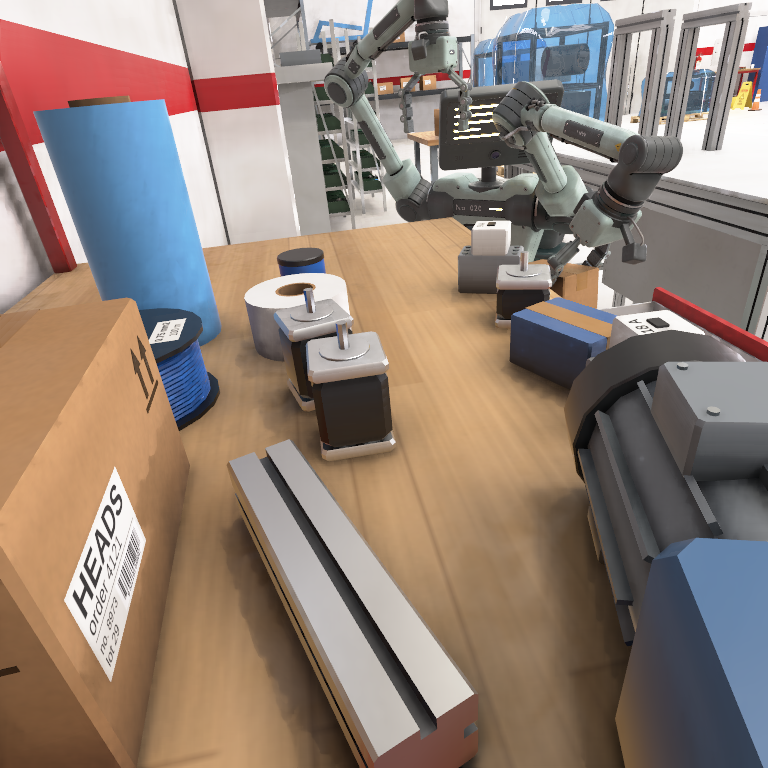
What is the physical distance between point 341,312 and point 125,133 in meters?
0.268

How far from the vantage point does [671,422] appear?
222 millimetres

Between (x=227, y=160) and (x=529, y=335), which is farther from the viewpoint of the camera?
(x=227, y=160)

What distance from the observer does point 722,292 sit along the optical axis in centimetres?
188.8

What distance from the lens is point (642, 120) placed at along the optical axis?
175.5cm

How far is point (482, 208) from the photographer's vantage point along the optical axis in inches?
52.43

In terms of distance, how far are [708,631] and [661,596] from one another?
23 millimetres

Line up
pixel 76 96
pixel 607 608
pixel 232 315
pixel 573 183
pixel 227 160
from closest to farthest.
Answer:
pixel 607 608
pixel 232 315
pixel 573 183
pixel 76 96
pixel 227 160

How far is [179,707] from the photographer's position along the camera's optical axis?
0.249 m

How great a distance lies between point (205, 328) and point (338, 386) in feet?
0.995

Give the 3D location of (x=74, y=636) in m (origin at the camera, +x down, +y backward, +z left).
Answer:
(0.092, -0.194, 0.113)

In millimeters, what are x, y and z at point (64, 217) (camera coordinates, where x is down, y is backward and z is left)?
(-336, -1073, 646)

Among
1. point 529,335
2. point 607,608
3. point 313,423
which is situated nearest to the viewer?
point 607,608

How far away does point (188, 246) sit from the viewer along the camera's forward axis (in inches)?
22.58

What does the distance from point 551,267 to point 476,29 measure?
15.280 metres

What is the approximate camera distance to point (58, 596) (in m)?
0.188

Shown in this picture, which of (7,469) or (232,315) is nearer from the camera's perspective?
(7,469)

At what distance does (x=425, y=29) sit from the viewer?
3.223 ft

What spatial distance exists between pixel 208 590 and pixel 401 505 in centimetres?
12.9

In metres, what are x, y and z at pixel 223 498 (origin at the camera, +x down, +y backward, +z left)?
(0.081, -0.377, 0.114)

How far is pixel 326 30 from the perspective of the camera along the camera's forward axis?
501.57 inches

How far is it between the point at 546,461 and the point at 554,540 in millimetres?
76

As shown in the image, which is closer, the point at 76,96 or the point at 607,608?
the point at 607,608
